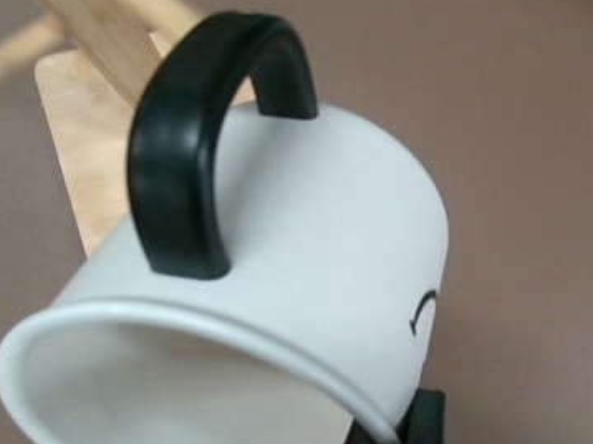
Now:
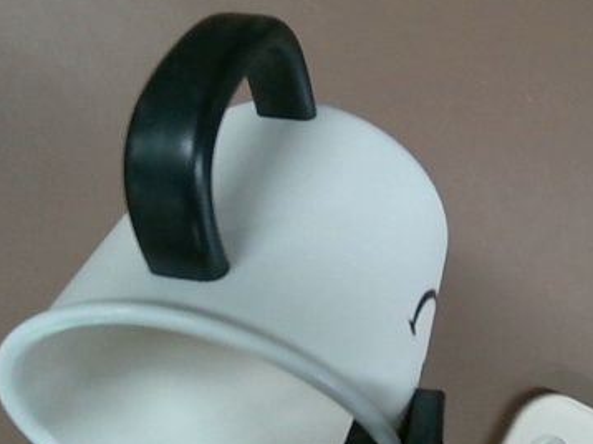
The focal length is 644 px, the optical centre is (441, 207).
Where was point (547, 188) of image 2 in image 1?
out of view
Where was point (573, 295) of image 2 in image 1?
out of view
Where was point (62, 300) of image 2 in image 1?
moved
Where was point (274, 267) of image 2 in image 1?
moved
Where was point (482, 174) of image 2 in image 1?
out of view
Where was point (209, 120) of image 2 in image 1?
on the gripper
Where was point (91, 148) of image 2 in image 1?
out of view
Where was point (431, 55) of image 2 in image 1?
out of view
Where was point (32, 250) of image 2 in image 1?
out of view
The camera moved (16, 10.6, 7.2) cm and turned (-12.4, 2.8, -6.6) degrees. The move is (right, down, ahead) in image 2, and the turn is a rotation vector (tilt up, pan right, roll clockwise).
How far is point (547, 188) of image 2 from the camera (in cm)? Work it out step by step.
Match in image 1: out of view, so can't triangulate
Depth by eye ≈ 51.1 cm
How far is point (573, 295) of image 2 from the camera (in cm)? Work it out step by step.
Match in image 1: out of view, so can't triangulate
Depth by eye ≈ 52.5 cm
